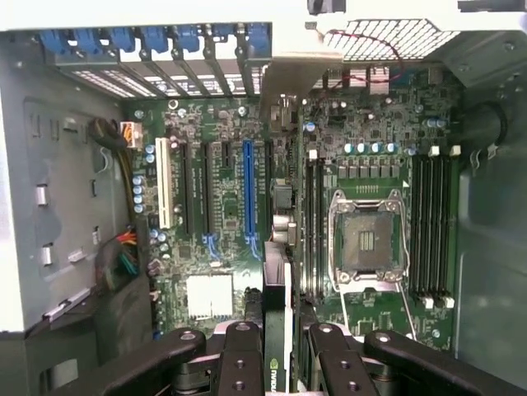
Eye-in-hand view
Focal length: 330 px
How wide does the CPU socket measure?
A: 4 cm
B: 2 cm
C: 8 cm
C
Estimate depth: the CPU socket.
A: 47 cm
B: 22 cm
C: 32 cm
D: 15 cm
C
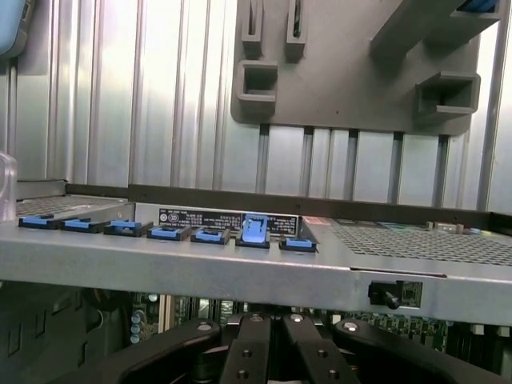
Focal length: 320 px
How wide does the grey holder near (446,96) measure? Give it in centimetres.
5 cm
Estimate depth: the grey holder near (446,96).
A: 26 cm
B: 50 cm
A
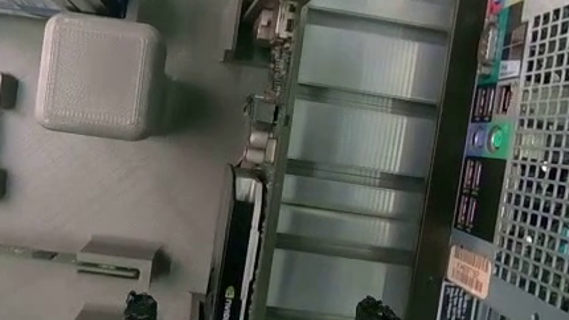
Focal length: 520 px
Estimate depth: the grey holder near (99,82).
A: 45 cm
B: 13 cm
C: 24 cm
B
